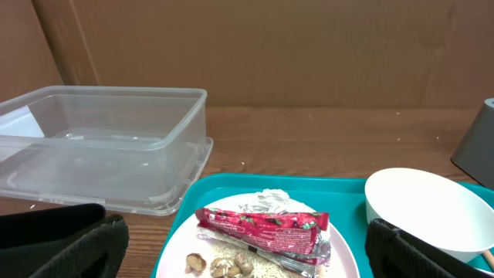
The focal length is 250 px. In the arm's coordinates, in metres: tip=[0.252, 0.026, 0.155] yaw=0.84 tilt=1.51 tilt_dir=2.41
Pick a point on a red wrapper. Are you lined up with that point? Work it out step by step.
Red wrapper: pixel (262, 227)
Spot straight below the gripper: below the image
Offset right in the image ≈ 0.013 m
Offset up in the image ≈ 0.102 m
Image right, in the arm's axes = (cos(yaw), sin(yaw)) = (cos(0.84), sin(0.84)) = (0.667, 0.745)
Image up, in the arm's axes = (-sin(yaw), cos(yaw)) = (-0.745, 0.667)
Move = offset right × image right + offset up × image up = 0.013 × (0.667, 0.745) + 0.102 × (-0.745, 0.667) = (-0.067, 0.078) m
Target = tip + move = (0.252, 0.026) + (-0.067, 0.078) = (0.185, 0.104) m
Length of the move = √((-0.067)² + 0.078²) = 0.103 m
Lined up (within 0.02 m)? 0.103 ≥ 0.02, so no
